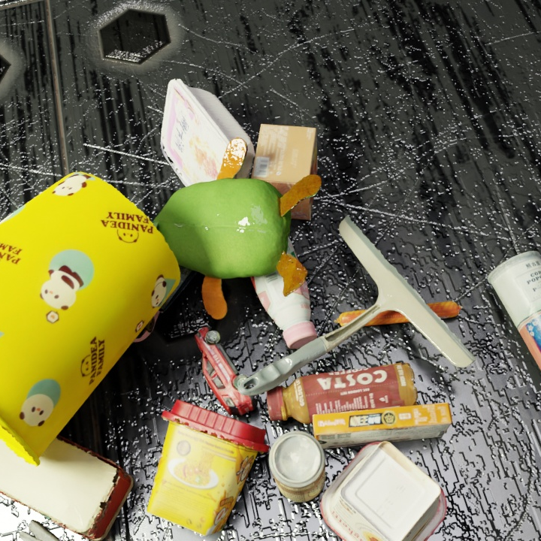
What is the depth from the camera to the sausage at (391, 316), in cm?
88.1
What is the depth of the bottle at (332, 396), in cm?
82.2
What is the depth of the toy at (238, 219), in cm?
84.9
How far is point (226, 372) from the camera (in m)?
0.83
